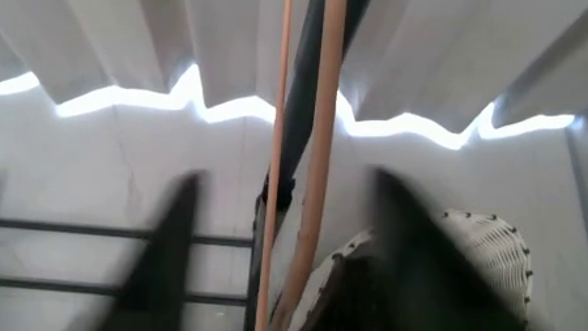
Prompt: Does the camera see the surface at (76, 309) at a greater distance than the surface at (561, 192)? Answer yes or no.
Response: No.

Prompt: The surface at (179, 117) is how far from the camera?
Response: 112.7 centimeters.

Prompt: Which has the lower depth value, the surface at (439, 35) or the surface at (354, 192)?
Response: The surface at (439, 35).

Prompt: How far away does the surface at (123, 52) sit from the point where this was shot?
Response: 93.4 centimeters.

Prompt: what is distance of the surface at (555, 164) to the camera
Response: 123.2 centimeters.

